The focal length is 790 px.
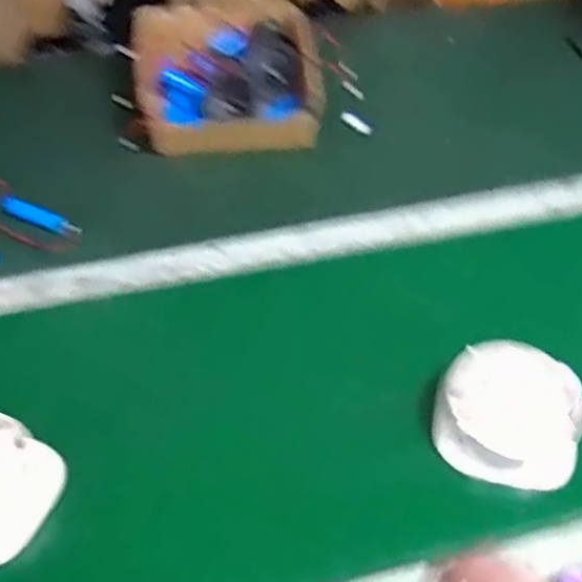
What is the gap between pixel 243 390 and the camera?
86.7cm

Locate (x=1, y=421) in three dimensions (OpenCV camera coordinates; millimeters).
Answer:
(-272, 126, 750)

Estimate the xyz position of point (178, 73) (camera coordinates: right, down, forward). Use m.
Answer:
(-0.139, -0.264, 1.064)

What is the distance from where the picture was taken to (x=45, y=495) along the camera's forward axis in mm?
739

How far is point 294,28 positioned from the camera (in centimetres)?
107.5

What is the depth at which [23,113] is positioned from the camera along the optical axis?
3.629 feet

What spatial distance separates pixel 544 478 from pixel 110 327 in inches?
18.98

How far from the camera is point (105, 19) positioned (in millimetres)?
1720

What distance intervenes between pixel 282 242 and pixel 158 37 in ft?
0.980

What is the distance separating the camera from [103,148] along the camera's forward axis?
112.8 centimetres

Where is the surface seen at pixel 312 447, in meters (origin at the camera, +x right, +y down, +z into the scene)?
(0.023, 0.169, 0.835)

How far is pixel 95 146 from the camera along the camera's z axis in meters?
1.127

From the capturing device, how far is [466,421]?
76.5 centimetres

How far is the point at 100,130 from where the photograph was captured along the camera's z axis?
113.2 centimetres
